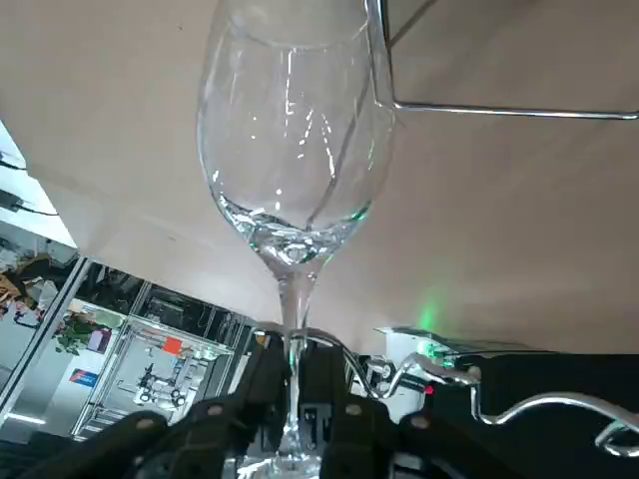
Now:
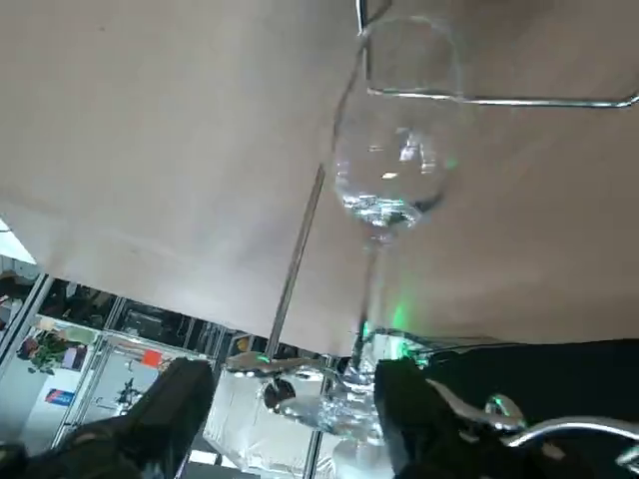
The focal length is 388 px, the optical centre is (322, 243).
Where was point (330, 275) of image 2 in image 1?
[363, 272]
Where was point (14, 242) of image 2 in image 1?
[59, 226]
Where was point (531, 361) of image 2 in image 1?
[560, 370]
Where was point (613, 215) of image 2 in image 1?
out of view
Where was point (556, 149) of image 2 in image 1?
[612, 155]
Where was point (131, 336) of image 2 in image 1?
[154, 323]
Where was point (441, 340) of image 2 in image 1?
[468, 344]
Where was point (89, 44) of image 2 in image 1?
[161, 39]
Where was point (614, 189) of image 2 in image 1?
out of view
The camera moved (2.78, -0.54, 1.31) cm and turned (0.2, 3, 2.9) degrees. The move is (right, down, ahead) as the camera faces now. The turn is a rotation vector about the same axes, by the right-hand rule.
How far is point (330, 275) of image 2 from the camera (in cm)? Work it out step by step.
In image 1: (363, 272)
Lens distortion: small
Corrected for the turn = (363, 272) rotated by (-0.2, -3, -2.9) degrees = (344, 272)
Shift in x = 344 - 330 = 14 px
Pixels from centre = 344 - 322 = 22 px
Depth = (focal length · move right - pixels from centre · move ahead) / shift = (388 · 2.78 - 22 · 1.31) / 14 = (1078.64 - 28.82) / 14 = 1049.82 / 14 = 75.0 cm
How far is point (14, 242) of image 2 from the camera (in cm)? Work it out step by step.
In image 1: (59, 226)
Lens distortion: small
Corrected for the turn = (59, 226) rotated by (-0.2, -3, -2.9) degrees = (28, 241)
Shift in x = 28 - 14 = 14 px
Pixels from centre = 28 - 322 = -294 px
Depth = (focal length · move right - pixels from centre · move ahead) / shift = (388 · 2.78 - (-294) · 1.31) / 14 = (1078.64 - (-385.14)) / 14 = 1463.78 / 14 = 104.6 cm
